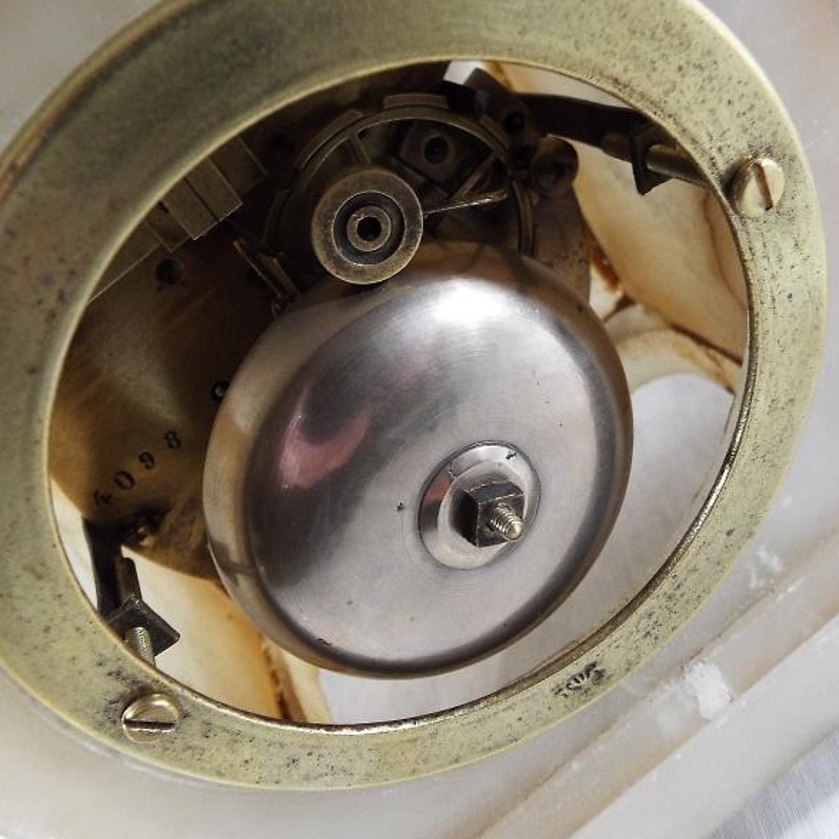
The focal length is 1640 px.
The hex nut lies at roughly 17.0 cm from the camera.
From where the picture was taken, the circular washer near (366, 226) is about 16.4 cm away.
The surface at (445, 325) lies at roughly 16.9 cm from the camera.
